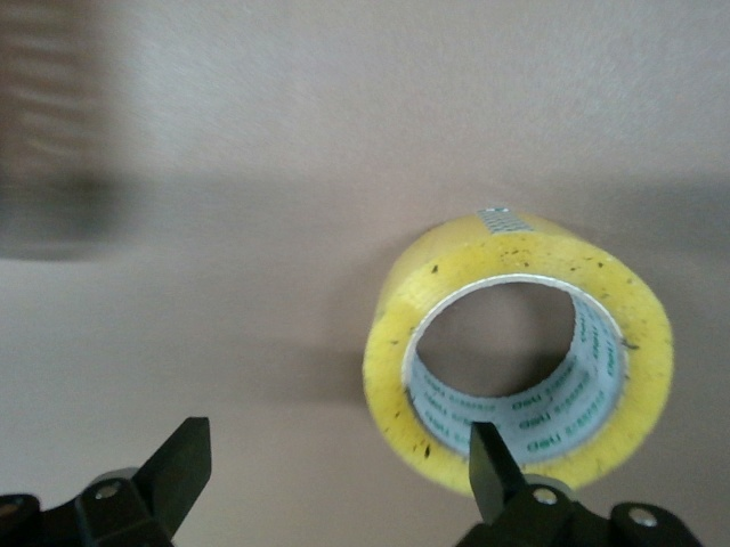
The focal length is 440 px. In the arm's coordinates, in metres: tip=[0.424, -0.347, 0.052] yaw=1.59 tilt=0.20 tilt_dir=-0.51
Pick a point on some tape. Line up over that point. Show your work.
Tape: pixel (578, 422)
Going straight down, the gripper lands at: (360, 371)
Gap right in the picture ≈ 0.092 m
Gap up in the picture ≈ 0.000 m
Picture right, in the arm's axes = (cos(yaw), sin(yaw)) = (cos(1.59), sin(1.59)) = (-0.019, 1.000)
Picture up, in the arm's axes = (-sin(yaw), cos(yaw)) = (-1.000, -0.019)
Move = gap right × picture right + gap up × picture up = 0.092 × (-0.019, 1.000) + 0.000 × (-1.000, -0.019) = (-0.002, 0.092) m
New position = tip + move = (0.424, -0.347) + (-0.002, 0.092) = (0.422, -0.255) m
Length of the move = √((-0.002)² + 0.092²) = 0.092 m
Lined up already (within 0.02 m)? 0.092 ≥ 0.02, so no
